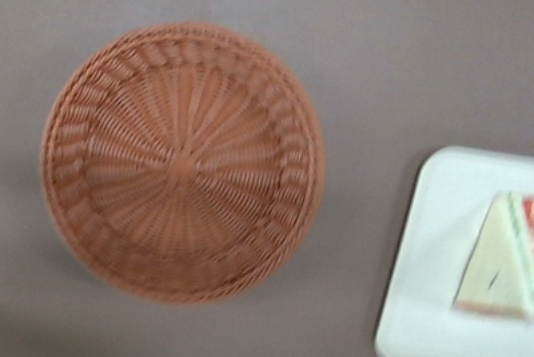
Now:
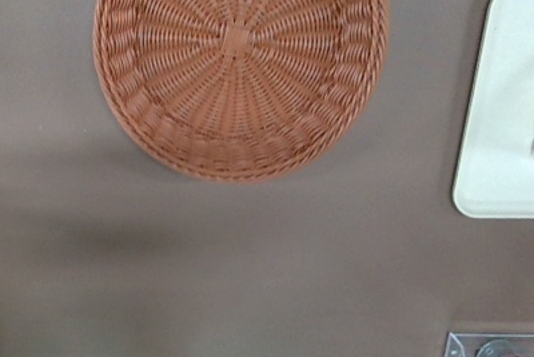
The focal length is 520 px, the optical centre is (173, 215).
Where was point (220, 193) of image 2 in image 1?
[152, 305]
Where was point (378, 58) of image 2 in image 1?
[311, 205]
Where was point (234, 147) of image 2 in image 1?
[168, 266]
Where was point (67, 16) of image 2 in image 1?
[23, 118]
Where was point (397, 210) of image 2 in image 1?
[322, 345]
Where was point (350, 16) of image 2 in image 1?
[290, 161]
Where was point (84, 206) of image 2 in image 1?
[15, 299]
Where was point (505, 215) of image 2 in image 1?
out of view
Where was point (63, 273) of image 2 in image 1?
out of view
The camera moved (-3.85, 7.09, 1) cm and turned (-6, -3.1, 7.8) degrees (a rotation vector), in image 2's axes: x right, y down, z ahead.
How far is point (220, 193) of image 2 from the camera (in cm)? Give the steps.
Match in image 1: (152, 305)
Lens distortion: small
With the camera's turn undone = (152, 305) rotated by (6, 3.1, -7.8) degrees = (189, 250)
Parallax in y = 250 − 193 = 57 px
Pixels from centre = 250 − 215 = 35 px
Depth = (focal length × move down − pixels from centre × move ahead) ÷ parallax = (520 × 7.09 − 35 × 1) ÷ 57 = (3686.8 − 35) ÷ 57 = 3651.8 ÷ 57 = 64.1 cm
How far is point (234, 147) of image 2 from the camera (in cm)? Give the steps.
Match in image 1: (168, 266)
Lens distortion: small
With the camera's turn undone = (168, 266) rotated by (6, 3.1, -7.8) degrees = (199, 210)
Parallax in y = 210 − 147 = 63 px
Pixels from centre = 210 − 215 = -5 px
Depth = (focal length × move down − pixels from centre × move ahead) ÷ parallax = (520 × 7.09 − (-5) × 1) ÷ 63 = (3686.8 − (-5)) ÷ 63 = 3691.8 ÷ 63 = 58.6 cm
